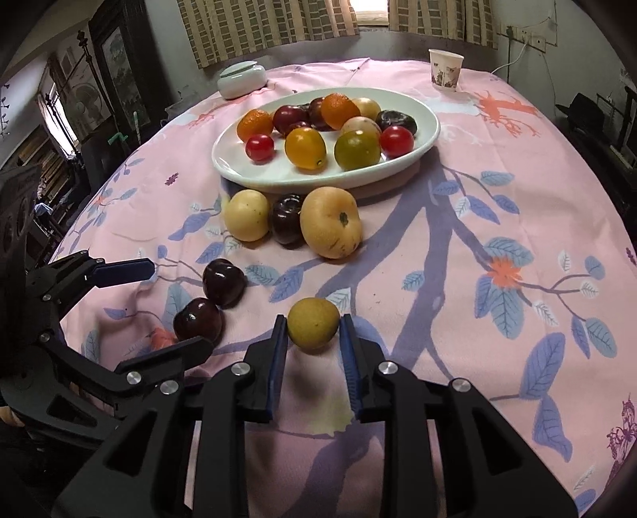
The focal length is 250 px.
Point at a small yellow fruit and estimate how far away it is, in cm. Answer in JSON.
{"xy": [313, 323], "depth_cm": 11.0}
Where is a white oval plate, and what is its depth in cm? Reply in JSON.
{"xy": [432, 132], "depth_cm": 19.4}
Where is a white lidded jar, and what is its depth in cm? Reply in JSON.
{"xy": [242, 80], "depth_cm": 48.2}
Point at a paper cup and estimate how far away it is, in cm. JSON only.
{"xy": [445, 71], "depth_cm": 31.1}
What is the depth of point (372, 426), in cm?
9.8
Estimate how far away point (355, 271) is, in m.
0.15
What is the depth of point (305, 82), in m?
0.47
